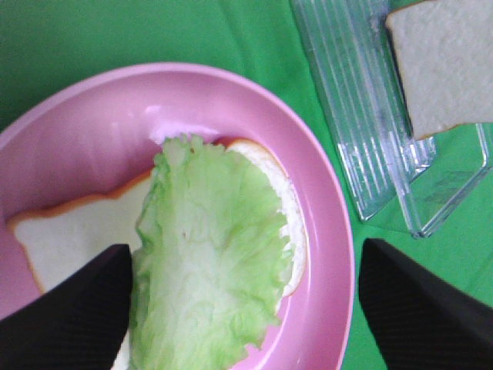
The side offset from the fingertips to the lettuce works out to 1.4 centimetres left.
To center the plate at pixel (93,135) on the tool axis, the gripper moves 6.4 centimetres left and 2.7 centimetres up.
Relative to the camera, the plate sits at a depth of 16.5 centimetres.
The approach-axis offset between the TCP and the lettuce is 4.6 centimetres.
